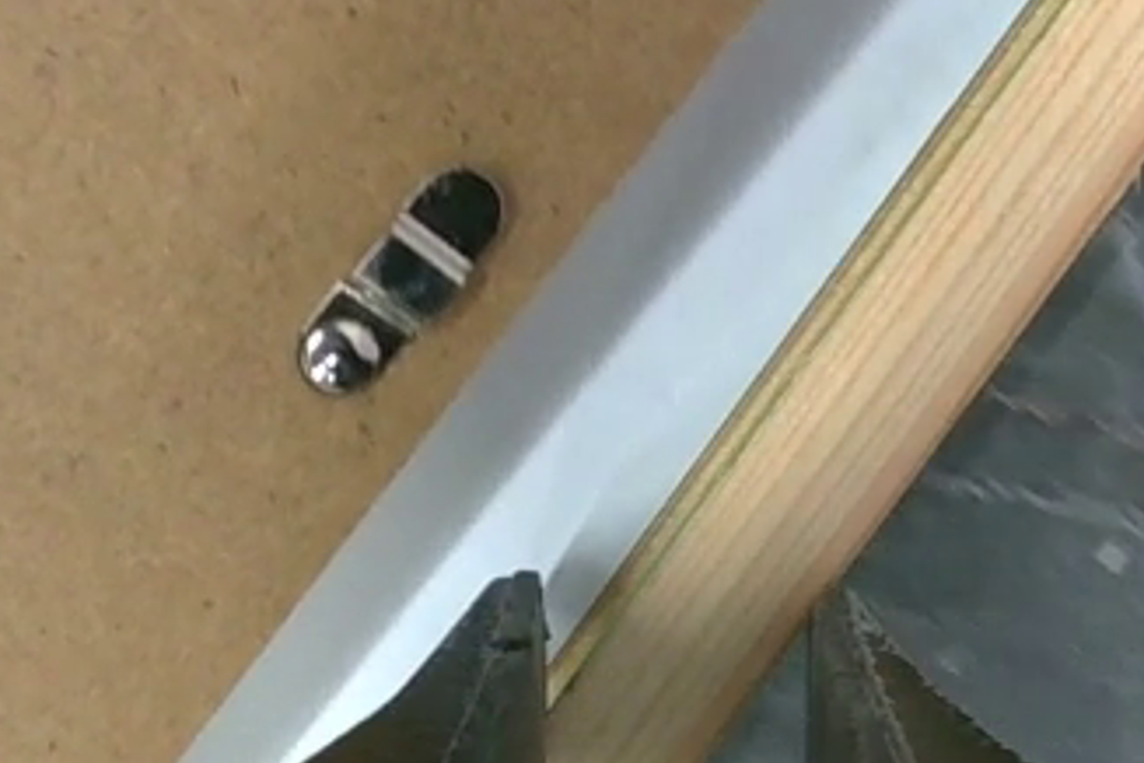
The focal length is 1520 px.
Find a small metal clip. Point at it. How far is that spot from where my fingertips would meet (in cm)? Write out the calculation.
Where the fingertips would meet: at (683, 614), depth ≈ 14.9 cm
Small metal clip: at (400, 292), depth ≈ 16.6 cm
Ahead = object depth - fingertip depth = 16.6 - 14.9 = 1.7 cm
Right of the fingertips ≈ -3.1 cm
Down from the fingertips ≈ -3.3 cm
Total distance = √(ahead² + right² + down²) = √(1.7² + (-3.1)² + (-3.3)²) = 4.8 cm
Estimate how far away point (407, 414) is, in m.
0.17
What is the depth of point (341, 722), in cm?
16.9
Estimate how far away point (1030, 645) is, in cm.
16.5
